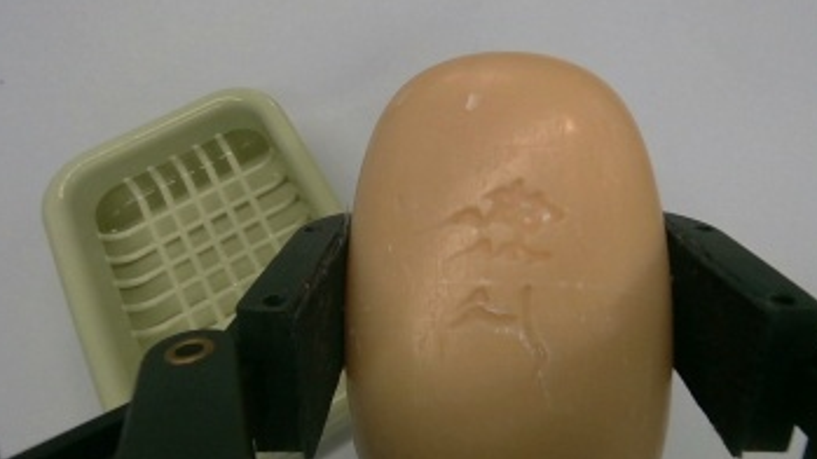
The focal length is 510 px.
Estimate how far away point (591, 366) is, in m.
0.074
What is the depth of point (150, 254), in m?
0.175
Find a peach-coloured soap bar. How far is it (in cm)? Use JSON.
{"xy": [511, 296], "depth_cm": 7.5}
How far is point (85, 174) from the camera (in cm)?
17.3
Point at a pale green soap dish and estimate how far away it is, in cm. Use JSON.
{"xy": [176, 207], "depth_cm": 18.2}
